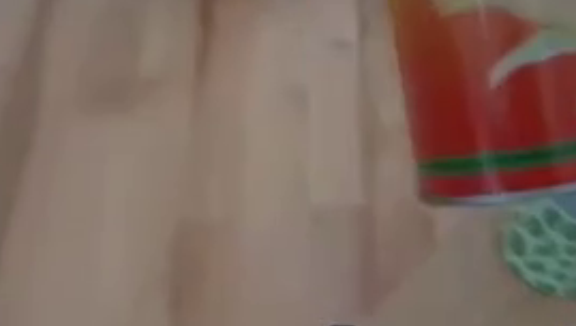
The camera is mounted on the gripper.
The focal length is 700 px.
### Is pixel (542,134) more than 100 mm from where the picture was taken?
yep

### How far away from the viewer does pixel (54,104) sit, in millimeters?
Pixel (54,104) sits about 588 mm away.

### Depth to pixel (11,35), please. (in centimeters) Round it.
64 cm or so.

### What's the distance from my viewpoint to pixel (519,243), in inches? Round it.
Looks like 12 in.

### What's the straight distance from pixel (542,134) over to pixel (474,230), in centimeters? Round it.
About 18 cm, straight-line.

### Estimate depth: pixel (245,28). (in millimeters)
It's 658 mm away.

